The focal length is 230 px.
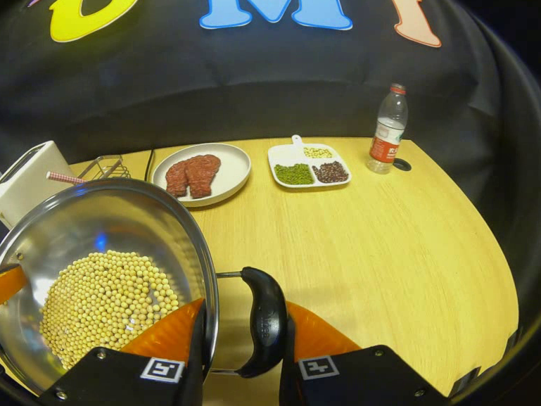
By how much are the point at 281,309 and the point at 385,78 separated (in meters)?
0.62

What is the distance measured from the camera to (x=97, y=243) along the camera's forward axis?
0.631 feet

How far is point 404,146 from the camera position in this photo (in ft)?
1.88

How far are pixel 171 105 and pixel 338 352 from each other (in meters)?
0.58

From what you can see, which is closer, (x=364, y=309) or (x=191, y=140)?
(x=364, y=309)

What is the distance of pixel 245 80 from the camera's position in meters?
0.45

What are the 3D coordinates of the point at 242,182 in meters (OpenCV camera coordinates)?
(-0.050, -0.042, 0.402)

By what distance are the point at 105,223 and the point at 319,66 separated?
54.3 cm

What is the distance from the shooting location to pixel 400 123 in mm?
373

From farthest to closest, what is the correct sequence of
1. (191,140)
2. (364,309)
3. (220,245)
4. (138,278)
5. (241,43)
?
(191,140) > (241,43) > (220,245) > (364,309) > (138,278)

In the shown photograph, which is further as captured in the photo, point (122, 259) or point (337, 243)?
point (337, 243)

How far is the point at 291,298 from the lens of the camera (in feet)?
0.87

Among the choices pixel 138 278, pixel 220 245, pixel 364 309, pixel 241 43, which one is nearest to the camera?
pixel 138 278

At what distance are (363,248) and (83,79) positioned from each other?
0.76 metres

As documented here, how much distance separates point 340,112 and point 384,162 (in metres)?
0.20

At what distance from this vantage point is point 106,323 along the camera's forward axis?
138 mm

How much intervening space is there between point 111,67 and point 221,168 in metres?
0.41

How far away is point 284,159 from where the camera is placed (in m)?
0.48

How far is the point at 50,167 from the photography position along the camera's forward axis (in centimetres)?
31.3

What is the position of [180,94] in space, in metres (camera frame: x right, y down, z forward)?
(-0.202, -0.296, 0.450)

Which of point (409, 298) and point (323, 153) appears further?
point (323, 153)

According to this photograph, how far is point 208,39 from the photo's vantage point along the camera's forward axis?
35.7 cm

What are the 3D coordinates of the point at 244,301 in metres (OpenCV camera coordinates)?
(-0.029, 0.140, 0.259)
